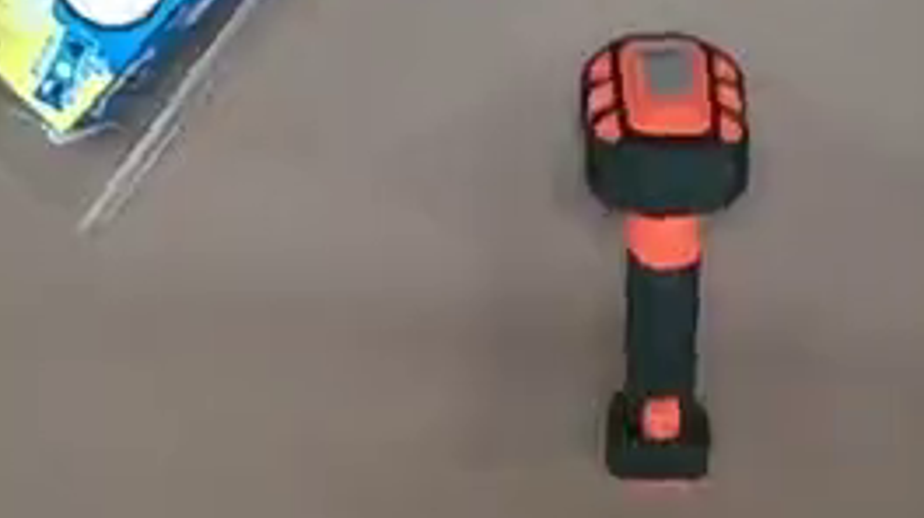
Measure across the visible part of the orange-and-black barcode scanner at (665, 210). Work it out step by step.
True size ≈ 19.5 cm
Opposite edges: (665, 36), (665, 477)
Apparent size = 477 − 36 = 441 px
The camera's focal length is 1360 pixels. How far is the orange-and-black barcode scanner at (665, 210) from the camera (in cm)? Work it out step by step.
Depth = focal length × true size / apparent size = 1360 × 19.5 / 441 = 60.1 cm
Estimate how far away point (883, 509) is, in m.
0.687
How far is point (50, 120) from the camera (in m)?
0.551
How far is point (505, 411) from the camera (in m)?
0.674
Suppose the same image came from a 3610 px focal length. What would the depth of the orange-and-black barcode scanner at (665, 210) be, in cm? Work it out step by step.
Depth = focal length × true size / apparent size = 3610 × 19.5 / 441 = 159.6 cm
